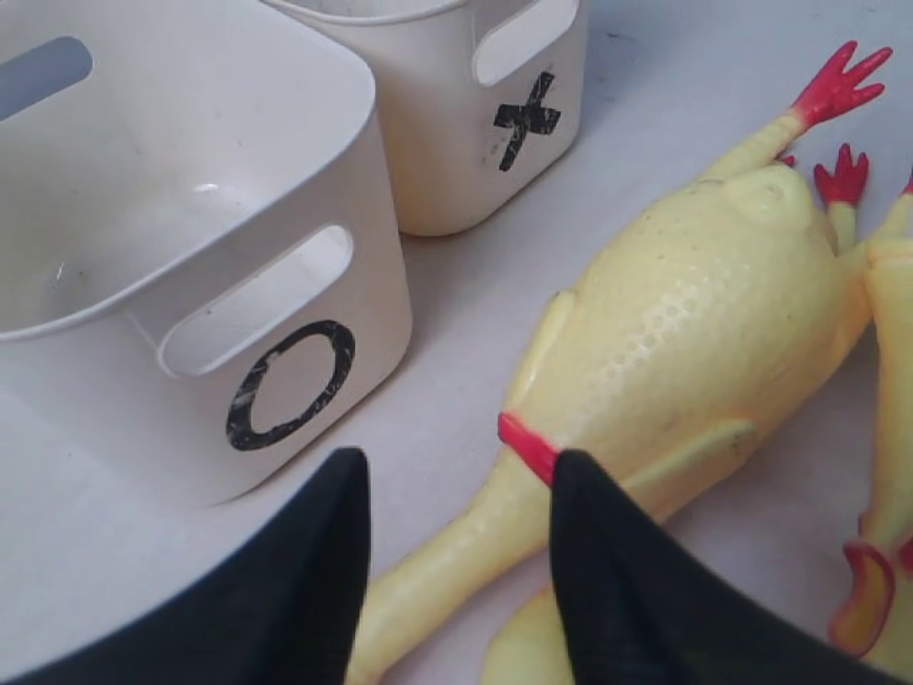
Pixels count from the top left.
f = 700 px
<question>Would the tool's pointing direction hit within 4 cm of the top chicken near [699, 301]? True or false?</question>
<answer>False</answer>
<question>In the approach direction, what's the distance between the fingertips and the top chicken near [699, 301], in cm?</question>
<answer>Around 10.0 cm</answer>
